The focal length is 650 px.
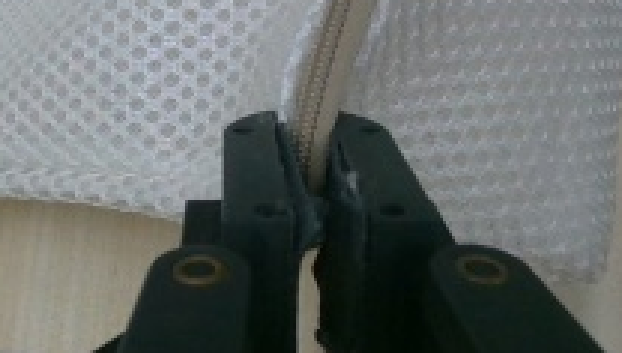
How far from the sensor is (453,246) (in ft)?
0.25

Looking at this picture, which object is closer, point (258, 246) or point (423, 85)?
point (258, 246)

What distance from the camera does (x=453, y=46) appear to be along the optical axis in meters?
0.11

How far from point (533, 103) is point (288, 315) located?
69 millimetres

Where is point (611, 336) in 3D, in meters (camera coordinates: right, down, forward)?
(0.071, 0.038, 0.166)

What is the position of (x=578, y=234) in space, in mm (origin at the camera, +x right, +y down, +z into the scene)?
(51, 11, 130)

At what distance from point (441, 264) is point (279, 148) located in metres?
0.03

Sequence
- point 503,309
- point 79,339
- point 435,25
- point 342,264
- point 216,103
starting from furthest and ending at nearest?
point 79,339 → point 216,103 → point 435,25 → point 342,264 → point 503,309

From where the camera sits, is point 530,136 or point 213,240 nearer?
point 213,240

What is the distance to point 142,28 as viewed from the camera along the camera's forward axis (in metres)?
0.14

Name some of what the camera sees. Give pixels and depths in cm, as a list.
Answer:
- zipper tape [312,157]: 9.9 cm

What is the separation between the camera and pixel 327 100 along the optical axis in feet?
0.32

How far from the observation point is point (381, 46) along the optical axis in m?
0.10

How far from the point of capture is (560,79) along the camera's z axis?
0.419 ft

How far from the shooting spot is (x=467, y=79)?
0.12 metres

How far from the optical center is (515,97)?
120mm

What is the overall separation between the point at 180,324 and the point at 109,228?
0.358 feet
